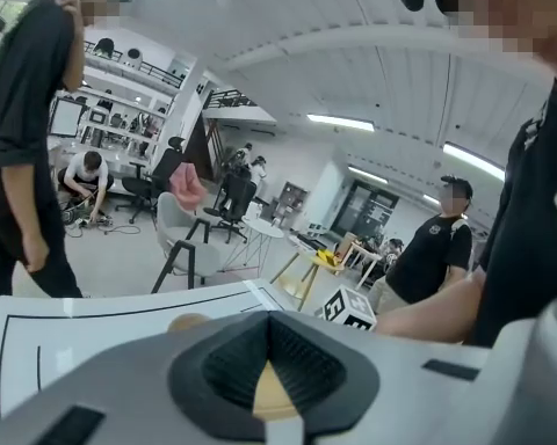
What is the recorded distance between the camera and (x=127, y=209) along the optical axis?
1.97m

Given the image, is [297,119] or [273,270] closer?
[273,270]

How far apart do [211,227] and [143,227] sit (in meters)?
1.06

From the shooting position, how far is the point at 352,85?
6.713 ft

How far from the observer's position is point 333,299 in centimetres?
29.6

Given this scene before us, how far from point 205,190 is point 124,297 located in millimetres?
2497

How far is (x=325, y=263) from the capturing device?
144.8cm

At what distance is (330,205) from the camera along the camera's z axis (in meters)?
5.25

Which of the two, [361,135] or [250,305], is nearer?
[250,305]

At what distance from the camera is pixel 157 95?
5.19m

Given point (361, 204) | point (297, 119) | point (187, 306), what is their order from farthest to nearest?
point (361, 204) → point (297, 119) → point (187, 306)

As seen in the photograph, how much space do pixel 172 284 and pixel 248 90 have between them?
3.78m

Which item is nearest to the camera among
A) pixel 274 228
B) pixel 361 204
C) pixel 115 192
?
pixel 274 228

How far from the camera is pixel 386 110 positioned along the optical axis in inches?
86.76

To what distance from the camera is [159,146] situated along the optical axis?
240.3 centimetres

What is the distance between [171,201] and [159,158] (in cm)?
205.9

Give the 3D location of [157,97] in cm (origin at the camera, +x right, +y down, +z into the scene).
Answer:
(-476.4, -509.0, 523.5)

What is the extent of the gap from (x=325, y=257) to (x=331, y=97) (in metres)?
2.74

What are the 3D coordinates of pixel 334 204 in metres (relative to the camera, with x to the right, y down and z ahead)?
(1.754, -0.563, 5.344)

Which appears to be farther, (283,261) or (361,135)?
(361,135)

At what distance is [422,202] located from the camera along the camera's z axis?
4.19 m

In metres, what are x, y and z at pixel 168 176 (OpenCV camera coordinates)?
(-1.431, -0.615, 2.016)

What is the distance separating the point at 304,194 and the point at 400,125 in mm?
2813
